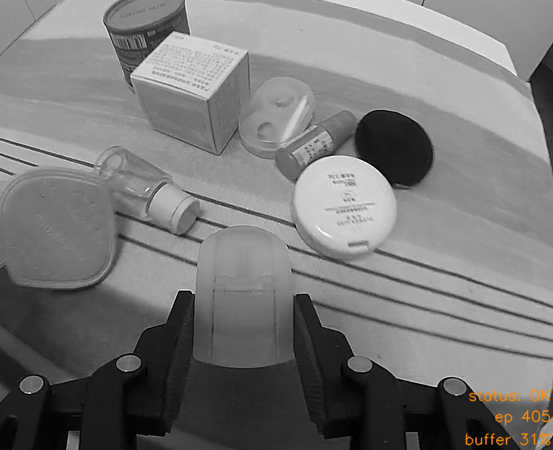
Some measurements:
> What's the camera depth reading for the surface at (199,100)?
5.8 inches
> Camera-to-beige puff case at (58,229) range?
5.3 inches
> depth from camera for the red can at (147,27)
6.2 inches
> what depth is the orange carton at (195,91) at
5.7 inches
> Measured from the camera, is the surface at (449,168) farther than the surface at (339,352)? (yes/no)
Yes
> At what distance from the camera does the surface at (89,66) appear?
8.7 inches
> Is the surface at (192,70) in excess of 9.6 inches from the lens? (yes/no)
No
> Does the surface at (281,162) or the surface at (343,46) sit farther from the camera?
The surface at (343,46)
